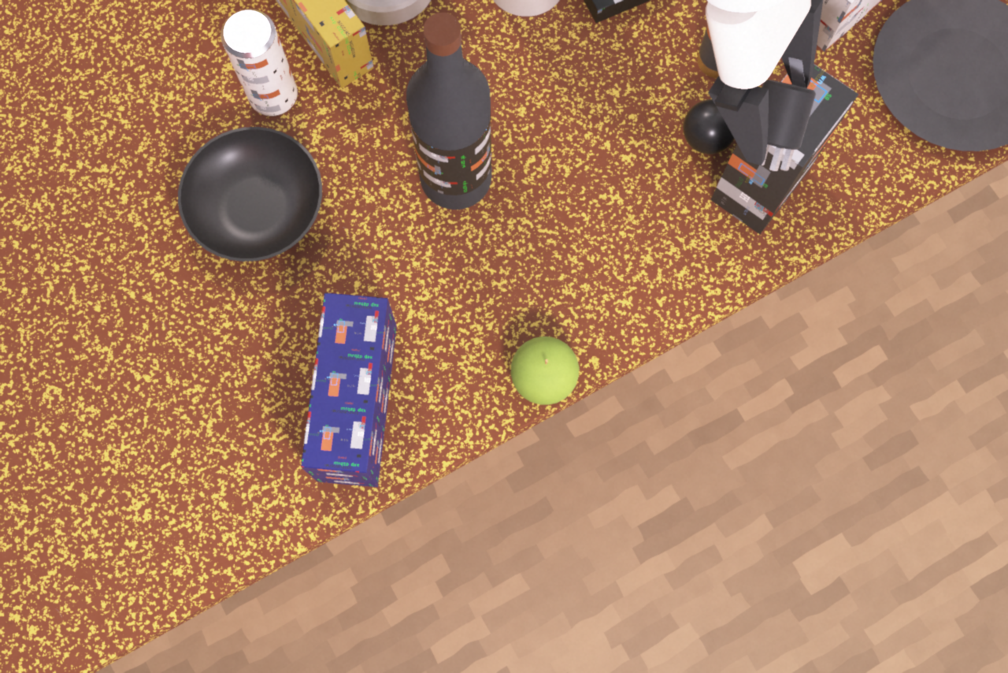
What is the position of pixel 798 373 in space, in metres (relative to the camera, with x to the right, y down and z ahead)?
(0.485, 0.060, 1.886)

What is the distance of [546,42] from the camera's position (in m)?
1.25

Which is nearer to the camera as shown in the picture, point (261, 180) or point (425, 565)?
point (261, 180)

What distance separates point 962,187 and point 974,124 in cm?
80.2

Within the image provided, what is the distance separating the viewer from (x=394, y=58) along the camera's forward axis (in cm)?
125.0

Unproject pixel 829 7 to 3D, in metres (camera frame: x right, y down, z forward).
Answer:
(0.338, -0.342, 1.191)

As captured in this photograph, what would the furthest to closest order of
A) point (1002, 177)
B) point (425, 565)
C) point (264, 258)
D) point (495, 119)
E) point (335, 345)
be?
1. point (1002, 177)
2. point (425, 565)
3. point (495, 119)
4. point (264, 258)
5. point (335, 345)

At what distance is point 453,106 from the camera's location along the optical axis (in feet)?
3.29

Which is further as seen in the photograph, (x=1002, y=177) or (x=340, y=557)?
(x=1002, y=177)

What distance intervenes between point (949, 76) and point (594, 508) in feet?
2.87

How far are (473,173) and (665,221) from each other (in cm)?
21.6

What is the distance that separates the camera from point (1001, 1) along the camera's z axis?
1254 millimetres

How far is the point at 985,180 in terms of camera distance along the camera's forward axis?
1.98 metres

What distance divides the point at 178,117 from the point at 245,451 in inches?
14.69

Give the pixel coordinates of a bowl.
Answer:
[250, 194]

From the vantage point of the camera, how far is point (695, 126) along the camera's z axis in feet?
3.87

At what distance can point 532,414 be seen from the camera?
114.8 centimetres

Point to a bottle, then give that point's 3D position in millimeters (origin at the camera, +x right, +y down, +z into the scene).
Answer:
[450,119], at (-47, -192, 1012)

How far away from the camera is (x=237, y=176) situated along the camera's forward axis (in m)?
1.21
